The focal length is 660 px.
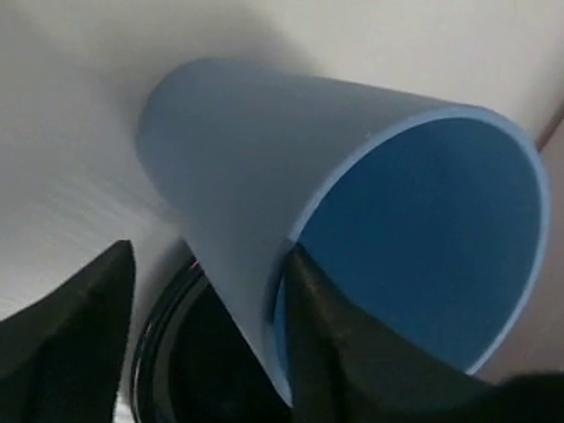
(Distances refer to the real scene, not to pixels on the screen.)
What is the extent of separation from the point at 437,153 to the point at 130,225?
123 mm

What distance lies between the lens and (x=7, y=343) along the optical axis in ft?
0.28

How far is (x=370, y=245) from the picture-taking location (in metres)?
0.23

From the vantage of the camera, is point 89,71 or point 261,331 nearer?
point 261,331

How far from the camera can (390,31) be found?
0.29m

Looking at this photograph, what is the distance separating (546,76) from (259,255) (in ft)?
0.86

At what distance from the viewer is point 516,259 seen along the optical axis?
0.628ft

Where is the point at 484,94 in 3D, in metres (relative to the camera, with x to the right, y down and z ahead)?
(0.100, -0.058, 0.333)

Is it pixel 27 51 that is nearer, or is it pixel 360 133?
pixel 360 133

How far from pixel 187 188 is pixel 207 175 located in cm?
1.4

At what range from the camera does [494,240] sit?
0.643ft

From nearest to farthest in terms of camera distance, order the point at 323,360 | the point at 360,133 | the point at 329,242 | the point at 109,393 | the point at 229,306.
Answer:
the point at 323,360 < the point at 109,393 < the point at 360,133 < the point at 229,306 < the point at 329,242

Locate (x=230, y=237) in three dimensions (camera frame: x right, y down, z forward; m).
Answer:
(-0.013, 0.006, 0.160)

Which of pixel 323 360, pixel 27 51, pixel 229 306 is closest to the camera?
pixel 323 360

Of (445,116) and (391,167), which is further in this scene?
(391,167)

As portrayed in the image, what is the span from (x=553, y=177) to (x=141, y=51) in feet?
0.74

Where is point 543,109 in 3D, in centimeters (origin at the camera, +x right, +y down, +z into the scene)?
(13.9, -5.5, 36.0)

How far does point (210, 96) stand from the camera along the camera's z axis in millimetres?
207

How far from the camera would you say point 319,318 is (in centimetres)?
10.2

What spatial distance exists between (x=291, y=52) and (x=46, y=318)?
191mm

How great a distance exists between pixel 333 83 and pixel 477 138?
43mm

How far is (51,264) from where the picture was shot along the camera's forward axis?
24.7 centimetres

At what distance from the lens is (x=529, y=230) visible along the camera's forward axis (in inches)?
7.34
